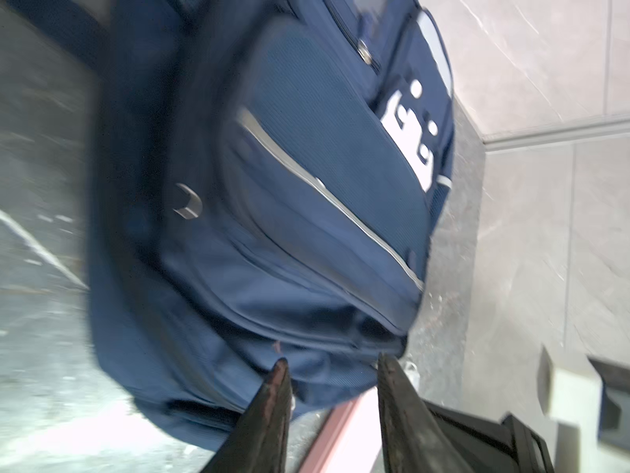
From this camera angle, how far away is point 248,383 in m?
0.167

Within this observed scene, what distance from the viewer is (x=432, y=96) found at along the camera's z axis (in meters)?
0.298

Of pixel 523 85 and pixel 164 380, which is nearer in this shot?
pixel 164 380

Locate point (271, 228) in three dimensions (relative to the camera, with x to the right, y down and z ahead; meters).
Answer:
(-0.025, -0.005, 0.162)

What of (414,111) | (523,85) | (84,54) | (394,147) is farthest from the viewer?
(523,85)

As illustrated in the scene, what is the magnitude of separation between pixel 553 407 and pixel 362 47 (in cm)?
27.1

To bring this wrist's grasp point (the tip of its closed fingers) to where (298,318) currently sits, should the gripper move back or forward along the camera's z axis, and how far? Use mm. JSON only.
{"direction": "forward", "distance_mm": 89}

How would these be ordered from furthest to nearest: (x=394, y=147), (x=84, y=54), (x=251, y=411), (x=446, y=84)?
(x=446, y=84)
(x=394, y=147)
(x=84, y=54)
(x=251, y=411)

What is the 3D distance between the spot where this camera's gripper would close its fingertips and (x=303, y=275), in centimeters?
8.3

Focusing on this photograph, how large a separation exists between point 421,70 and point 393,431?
318 millimetres

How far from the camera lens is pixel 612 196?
509 mm

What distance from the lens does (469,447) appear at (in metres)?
0.164

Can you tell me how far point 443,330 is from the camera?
53.2 centimetres

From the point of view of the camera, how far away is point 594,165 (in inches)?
21.12

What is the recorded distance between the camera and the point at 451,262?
0.545 meters

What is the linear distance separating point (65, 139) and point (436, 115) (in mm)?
339

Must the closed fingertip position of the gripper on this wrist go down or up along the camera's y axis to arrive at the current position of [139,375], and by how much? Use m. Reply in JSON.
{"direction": "down", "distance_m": 0.030}

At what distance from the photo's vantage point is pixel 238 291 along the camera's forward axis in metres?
0.159

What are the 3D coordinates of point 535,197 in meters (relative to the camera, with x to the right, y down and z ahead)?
(0.548, -0.091, 0.608)

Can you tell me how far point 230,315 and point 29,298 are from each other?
0.106 metres

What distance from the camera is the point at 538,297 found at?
1.891 feet

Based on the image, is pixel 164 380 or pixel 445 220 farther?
pixel 445 220

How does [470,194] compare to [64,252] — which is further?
[470,194]

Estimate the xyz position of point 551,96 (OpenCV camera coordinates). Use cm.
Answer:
(49.0, -27.0, 49.4)

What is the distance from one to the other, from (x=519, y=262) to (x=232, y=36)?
2.422 ft

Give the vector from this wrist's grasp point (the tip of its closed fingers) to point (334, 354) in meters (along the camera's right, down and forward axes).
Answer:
(0.009, 0.042, 0.120)

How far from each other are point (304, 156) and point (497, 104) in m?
0.603
